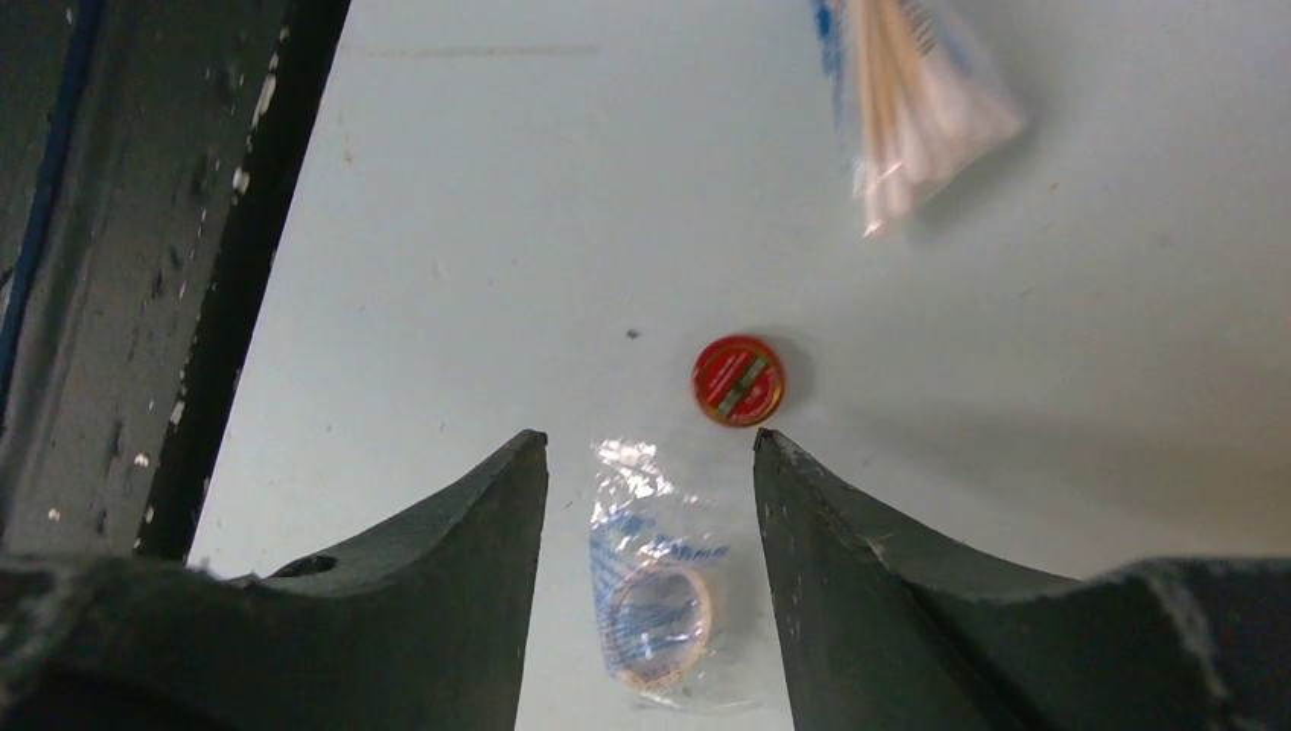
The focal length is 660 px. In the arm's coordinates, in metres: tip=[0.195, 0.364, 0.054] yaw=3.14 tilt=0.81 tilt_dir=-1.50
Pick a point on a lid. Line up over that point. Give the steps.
Lid: pixel (737, 376)
Going straight down, the gripper lands at: (661, 415)
Offset right in the picture ≈ 0.022 m
Offset up in the picture ≈ 0.012 m
Picture right, in the arm's axes = (cos(yaw), sin(yaw)) = (cos(3.14), sin(3.14)) = (-1.000, 0.002)
Picture up, in the arm's axes = (-sin(yaw), cos(yaw)) = (-0.002, -1.000)
Move = offset right * picture right + offset up * picture up = 0.022 * (-1.000, 0.002) + 0.012 * (-0.002, -1.000) = (-0.022, -0.012) m
Target = tip + move = (0.195, 0.364) + (-0.022, -0.012) = (0.173, 0.352) m
Distance to move = sqrt((-0.022)^2 + (-0.012)^2) = 0.025 m
Lined up to begin with (within 0.02 m)? 0.025 >= 0.02, so no
